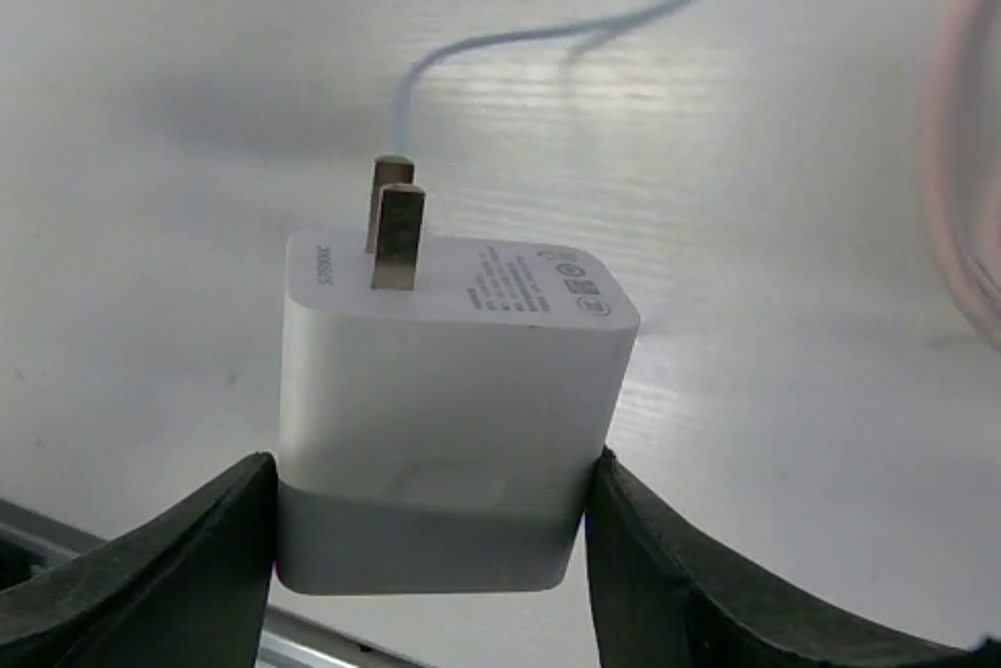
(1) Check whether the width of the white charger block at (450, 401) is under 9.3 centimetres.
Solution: Yes.
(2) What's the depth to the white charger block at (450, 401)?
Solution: Around 12.2 centimetres.
